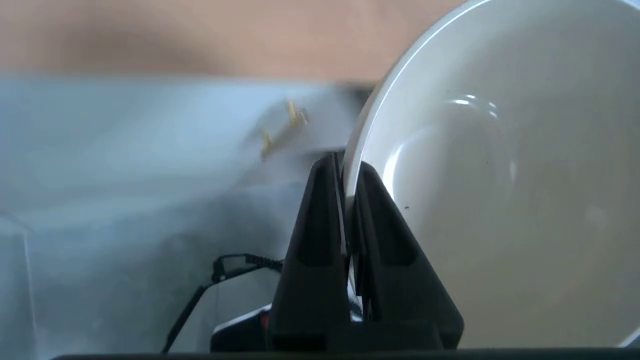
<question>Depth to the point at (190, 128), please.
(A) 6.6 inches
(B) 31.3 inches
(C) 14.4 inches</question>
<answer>C</answer>
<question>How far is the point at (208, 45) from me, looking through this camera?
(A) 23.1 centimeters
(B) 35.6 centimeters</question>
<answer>A</answer>
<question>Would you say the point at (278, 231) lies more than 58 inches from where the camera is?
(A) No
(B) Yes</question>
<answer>A</answer>
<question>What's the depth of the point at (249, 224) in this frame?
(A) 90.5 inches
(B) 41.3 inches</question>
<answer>B</answer>
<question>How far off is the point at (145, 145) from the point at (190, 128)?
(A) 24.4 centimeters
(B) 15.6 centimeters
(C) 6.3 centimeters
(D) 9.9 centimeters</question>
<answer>C</answer>
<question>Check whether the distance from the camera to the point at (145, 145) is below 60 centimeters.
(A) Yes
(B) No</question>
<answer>A</answer>
